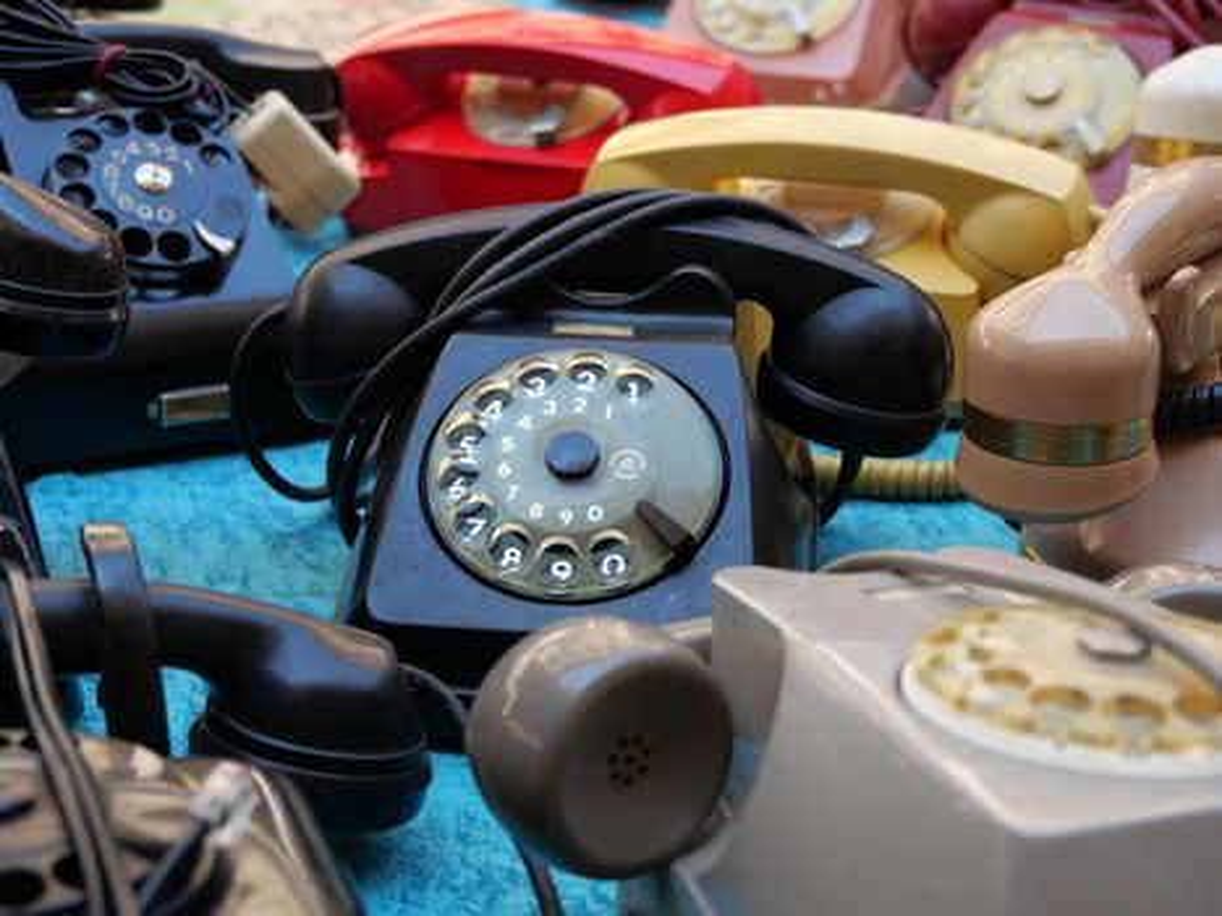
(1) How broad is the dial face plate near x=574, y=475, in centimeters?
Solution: 10.0 centimetres.
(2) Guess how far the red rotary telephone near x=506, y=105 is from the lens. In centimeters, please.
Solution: 140.3 centimetres.
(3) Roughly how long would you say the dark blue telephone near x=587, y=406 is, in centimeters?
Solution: 23.8 centimetres.
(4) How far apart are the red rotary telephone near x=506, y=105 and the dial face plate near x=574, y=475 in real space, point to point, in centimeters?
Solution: 52.3 centimetres.
